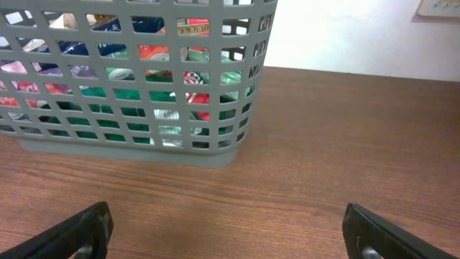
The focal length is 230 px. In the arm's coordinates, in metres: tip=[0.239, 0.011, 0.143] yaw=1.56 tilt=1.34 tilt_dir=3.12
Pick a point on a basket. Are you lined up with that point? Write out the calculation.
Basket: pixel (215, 147)
Going straight down, the gripper lands: below the picture
Error right in the picture ≈ -0.013 m
Error up in the picture ≈ 0.154 m
Picture right, in the arm's axes = (cos(yaw), sin(yaw)) = (cos(1.56), sin(1.56)) = (0.011, 1.000)
Picture up, in the arm's axes = (-sin(yaw), cos(yaw)) = (-1.000, 0.011)
Move = error right * picture right + error up * picture up = -0.013 * (0.011, 1.000) + 0.154 * (-1.000, 0.011) = (-0.154, -0.011) m
Target = tip + move = (0.239, 0.011) + (-0.154, -0.011) = (0.085, 0.000) m
Length of the move = sqrt((-0.154)^2 + (-0.011)^2) = 0.154 m
Lined up (within 0.02 m)? 0.154 >= 0.02, so no
